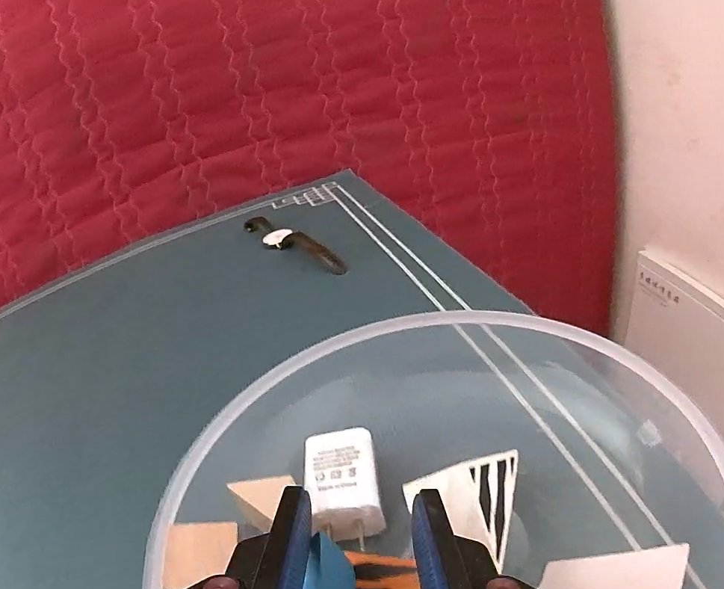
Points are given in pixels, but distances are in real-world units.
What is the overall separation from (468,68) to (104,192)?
1.673 feet

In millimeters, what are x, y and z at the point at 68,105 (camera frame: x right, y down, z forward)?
(-360, -257, 463)

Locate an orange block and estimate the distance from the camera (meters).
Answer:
[379, 585], 0.117 meters

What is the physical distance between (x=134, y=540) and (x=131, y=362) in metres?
0.163

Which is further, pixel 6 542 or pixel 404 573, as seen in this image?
pixel 6 542

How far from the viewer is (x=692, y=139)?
55.5 centimetres

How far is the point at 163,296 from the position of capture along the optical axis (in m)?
0.399

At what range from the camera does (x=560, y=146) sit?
0.671m

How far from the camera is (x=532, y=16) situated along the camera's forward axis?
1.866 feet

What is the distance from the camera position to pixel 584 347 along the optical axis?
0.196 meters

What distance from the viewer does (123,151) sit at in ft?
1.681

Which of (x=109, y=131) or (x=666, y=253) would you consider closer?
(x=109, y=131)

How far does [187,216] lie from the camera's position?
570 millimetres

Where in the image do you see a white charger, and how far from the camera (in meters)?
(346, 480), 0.166 meters

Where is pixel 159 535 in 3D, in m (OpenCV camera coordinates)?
(-0.077, 0.088, 0.145)

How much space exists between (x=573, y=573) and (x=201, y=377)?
24.2 cm

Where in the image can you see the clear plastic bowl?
[506, 320]

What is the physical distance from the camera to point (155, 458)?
227 mm

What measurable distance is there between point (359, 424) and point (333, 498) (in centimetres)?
6.1
